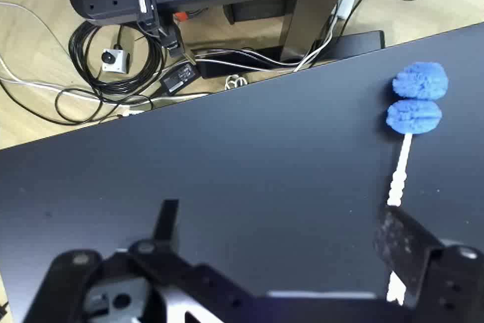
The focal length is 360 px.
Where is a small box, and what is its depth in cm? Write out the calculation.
Position in the image: (115, 62)
Edges: (101, 60), (126, 61)
Span in pixels = √((126 - 101)² + (61 - 60)²) = 25 px
Physical span ≈ 9.1 cm
Depth = focal length · physical span / span in pixels = 360 · 9.1 / 25 = 131.0 cm
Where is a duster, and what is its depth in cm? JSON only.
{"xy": [413, 116], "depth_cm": 47.3}
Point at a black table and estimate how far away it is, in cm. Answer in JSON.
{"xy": [239, 172], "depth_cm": 55.0}
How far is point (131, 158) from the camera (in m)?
0.573
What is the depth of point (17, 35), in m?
1.413
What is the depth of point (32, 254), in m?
0.613
